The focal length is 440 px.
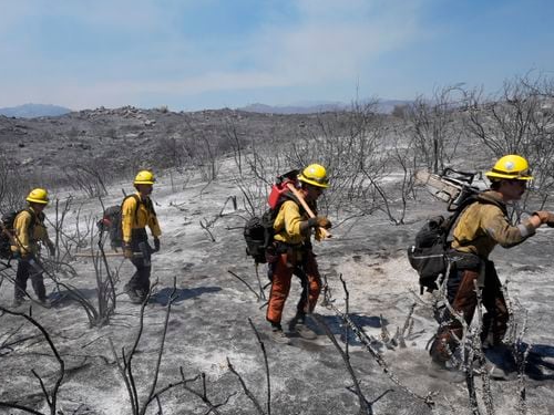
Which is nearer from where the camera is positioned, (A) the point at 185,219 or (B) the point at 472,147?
(A) the point at 185,219

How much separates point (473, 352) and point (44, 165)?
71.1 feet

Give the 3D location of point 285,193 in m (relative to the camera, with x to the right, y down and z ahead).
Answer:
(0.06, -0.14, 4.19)

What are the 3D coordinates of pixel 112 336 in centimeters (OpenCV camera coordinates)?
(-166, 131, 429)

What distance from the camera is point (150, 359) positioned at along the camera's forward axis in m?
3.87

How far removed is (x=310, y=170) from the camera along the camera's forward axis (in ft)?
13.3

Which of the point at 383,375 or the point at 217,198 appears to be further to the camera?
the point at 217,198

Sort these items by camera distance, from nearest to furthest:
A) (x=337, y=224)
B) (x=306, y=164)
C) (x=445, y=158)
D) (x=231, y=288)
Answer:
(x=231, y=288), (x=337, y=224), (x=306, y=164), (x=445, y=158)

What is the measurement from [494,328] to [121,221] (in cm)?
424

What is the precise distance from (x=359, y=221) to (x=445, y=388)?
5457 mm

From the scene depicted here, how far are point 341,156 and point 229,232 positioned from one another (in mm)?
3621

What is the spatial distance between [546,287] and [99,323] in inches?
198

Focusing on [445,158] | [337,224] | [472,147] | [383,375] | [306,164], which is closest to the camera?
[383,375]

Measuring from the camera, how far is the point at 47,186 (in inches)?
614

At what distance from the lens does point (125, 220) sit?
5111 millimetres

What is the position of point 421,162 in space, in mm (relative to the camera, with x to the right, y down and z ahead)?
(4102, -1316, 13463)

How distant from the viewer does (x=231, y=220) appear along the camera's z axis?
31.3 feet

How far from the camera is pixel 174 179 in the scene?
53.4 ft

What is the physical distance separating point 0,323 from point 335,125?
35.7 feet

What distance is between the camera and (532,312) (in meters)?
4.88

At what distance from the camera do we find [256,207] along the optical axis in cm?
1002

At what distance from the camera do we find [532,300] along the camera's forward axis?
16.9 ft

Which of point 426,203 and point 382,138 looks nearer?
point 426,203
